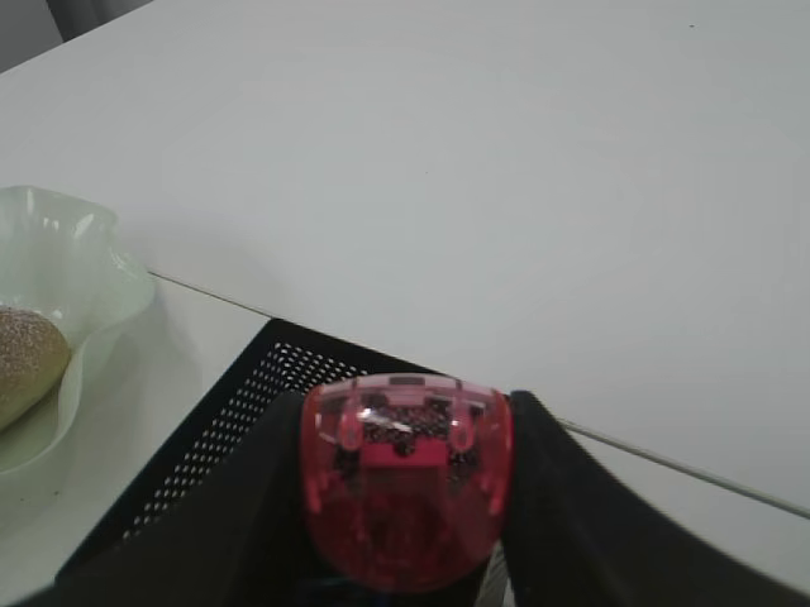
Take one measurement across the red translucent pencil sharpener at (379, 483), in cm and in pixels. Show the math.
Actual size: about 3.2 cm
Edge pixels: (303, 483), (508, 483)
Size in pixels = 508 - 303 = 205 px
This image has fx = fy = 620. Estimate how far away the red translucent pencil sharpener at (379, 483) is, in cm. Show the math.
Distance = focal length * actual size / size in pixels = 620 * 3.2 / 205 = 9.7 cm
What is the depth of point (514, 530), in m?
0.103
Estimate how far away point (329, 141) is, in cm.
45.3
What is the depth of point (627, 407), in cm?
26.2
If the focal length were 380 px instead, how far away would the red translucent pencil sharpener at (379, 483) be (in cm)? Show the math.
Distance = focal length * actual size / size in pixels = 380 * 3.2 / 205 = 5.9 cm
